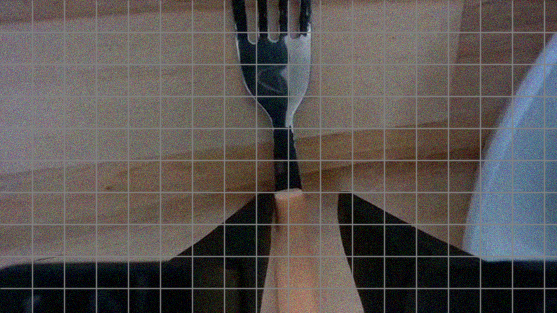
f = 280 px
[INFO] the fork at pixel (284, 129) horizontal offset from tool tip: 0.9 centimeters to the left
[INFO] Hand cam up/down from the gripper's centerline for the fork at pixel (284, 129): up
